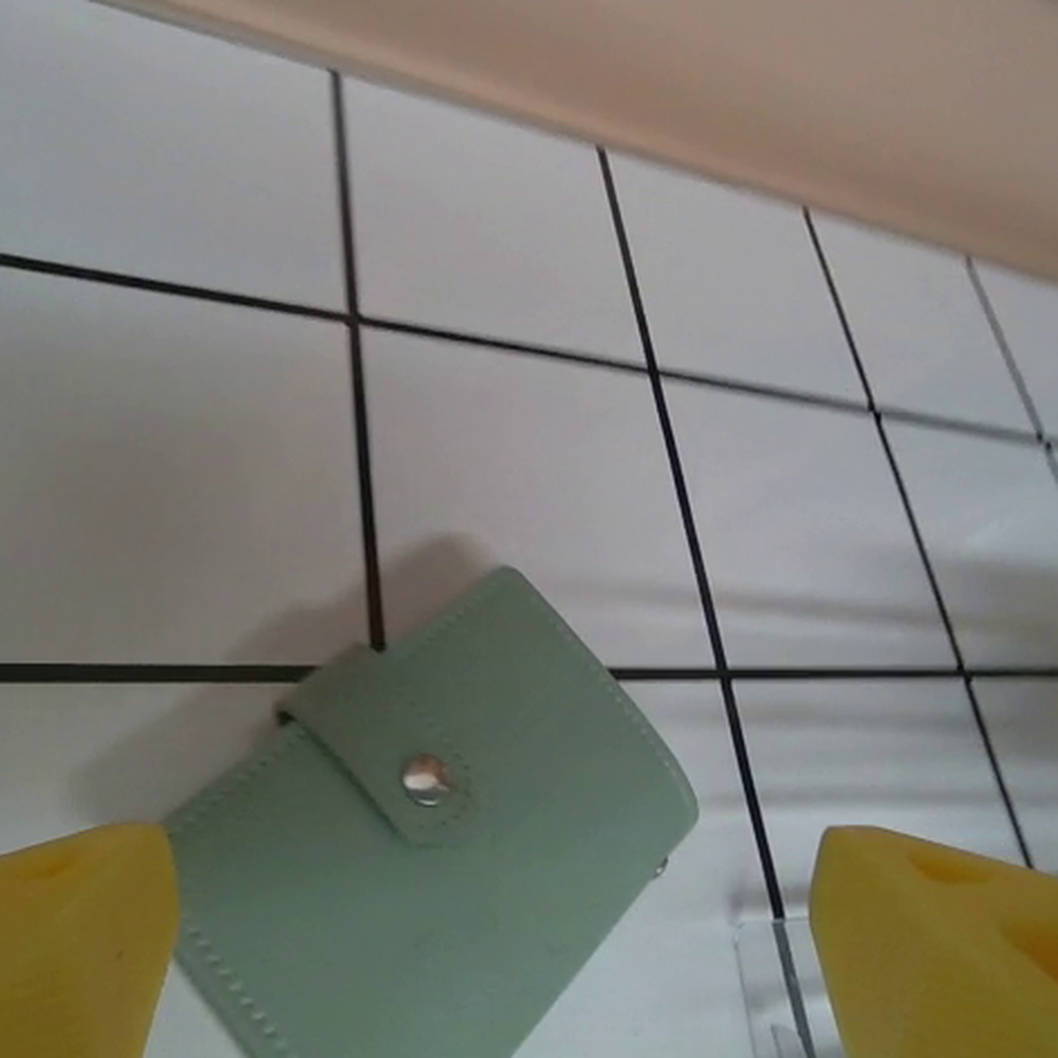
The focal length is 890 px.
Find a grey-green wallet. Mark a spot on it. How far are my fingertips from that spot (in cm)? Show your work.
Where the fingertips would meet: at (495, 865), depth ≈ 9.4 cm
Grey-green wallet: at (404, 875), depth ≈ 17.8 cm
Ahead = object depth − fingertip depth = 17.8 − 9.4 = 8.4 cm
Right of the fingertips ≈ -1.7 cm
Down from the fingertips ≈ 3.3 cm
Total distance = √(ahead² + right² + down²) = √(8.4² + (-1.7)² + 3.3²) = 9.2 cm
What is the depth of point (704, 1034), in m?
0.20
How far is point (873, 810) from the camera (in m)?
0.25
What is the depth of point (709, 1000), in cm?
20.3
